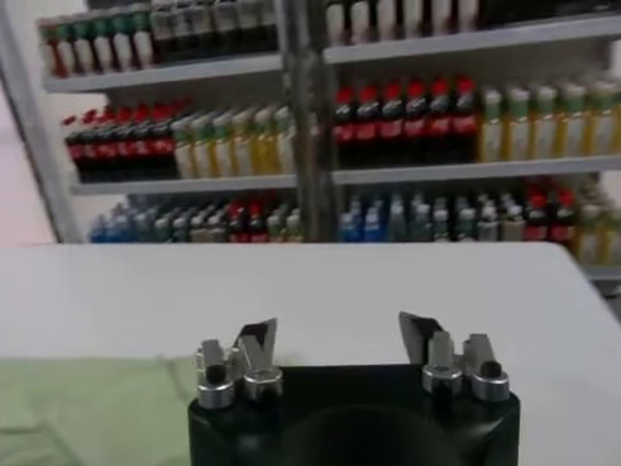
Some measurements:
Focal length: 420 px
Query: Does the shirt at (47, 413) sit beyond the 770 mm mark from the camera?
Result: No.
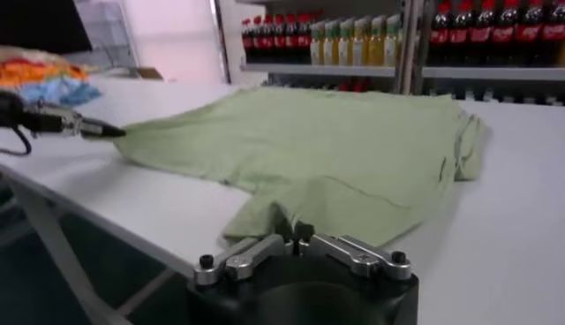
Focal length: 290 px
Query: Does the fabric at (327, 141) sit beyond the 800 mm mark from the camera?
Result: No.
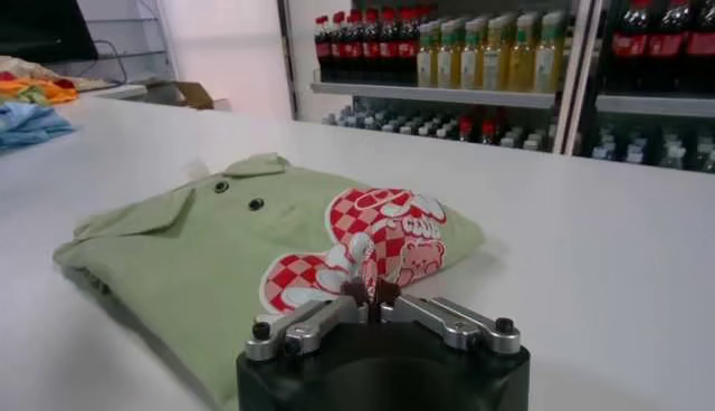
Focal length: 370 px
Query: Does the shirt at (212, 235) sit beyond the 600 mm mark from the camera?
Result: No.
